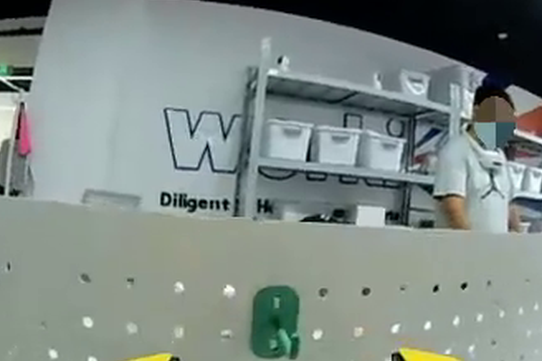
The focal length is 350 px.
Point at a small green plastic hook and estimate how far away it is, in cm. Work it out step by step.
Location: (276, 323)
Endpoints: (251, 322), (298, 322)
Apparent size = 298 - 251 = 47 px
Real size: about 2.6 cm
Distance from the camera = focal length * real size / apparent size = 350 * 2.6 / 47 = 19.4 cm
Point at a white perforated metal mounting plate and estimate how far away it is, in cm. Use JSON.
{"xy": [81, 298], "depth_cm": 16.0}
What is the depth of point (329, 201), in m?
2.937
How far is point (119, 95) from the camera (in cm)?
238.3
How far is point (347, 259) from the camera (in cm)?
18.9
